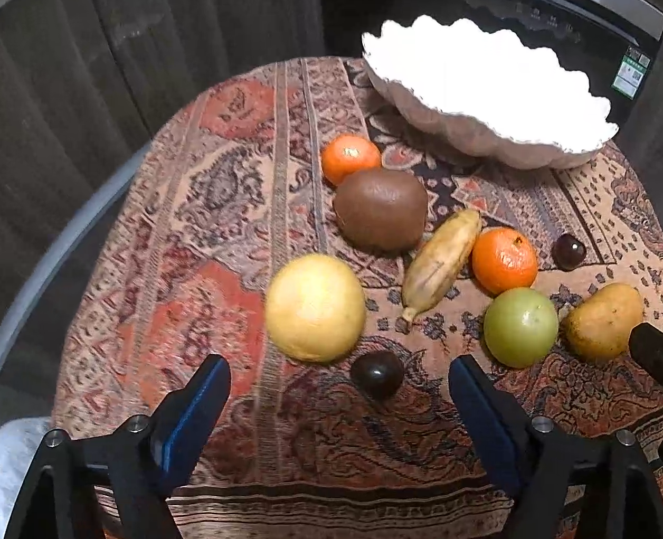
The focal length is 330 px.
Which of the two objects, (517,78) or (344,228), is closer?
(344,228)

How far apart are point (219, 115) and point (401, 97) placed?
0.702 ft

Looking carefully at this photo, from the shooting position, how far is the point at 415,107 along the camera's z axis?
234 mm

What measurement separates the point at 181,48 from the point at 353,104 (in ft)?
0.932

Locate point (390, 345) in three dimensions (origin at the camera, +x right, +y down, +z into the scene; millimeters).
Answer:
(36, 46, 192)

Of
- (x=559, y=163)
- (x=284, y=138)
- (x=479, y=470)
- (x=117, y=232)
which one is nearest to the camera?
(x=479, y=470)

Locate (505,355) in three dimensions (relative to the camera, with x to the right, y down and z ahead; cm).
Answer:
(10.0, 4.9, 16.3)

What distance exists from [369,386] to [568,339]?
0.140m

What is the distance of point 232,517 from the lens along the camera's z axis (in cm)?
14.0

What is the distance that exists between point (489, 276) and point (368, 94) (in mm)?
258

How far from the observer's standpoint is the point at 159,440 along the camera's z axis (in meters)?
0.065

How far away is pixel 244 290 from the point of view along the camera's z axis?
0.706ft

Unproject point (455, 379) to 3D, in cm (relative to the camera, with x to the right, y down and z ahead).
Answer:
(4.3, 3.8, 10.3)

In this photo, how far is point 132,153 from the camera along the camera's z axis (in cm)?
38.9

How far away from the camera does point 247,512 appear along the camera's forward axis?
0.142 metres

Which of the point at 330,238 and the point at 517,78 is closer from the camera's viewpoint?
the point at 330,238

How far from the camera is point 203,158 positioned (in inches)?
11.51

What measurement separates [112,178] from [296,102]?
11.22 inches

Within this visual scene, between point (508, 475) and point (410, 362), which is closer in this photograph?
point (508, 475)

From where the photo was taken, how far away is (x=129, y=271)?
0.755ft

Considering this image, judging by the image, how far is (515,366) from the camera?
0.166 metres

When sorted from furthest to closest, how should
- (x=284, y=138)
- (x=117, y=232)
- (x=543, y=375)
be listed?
(x=284, y=138) > (x=117, y=232) > (x=543, y=375)

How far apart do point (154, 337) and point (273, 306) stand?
104mm
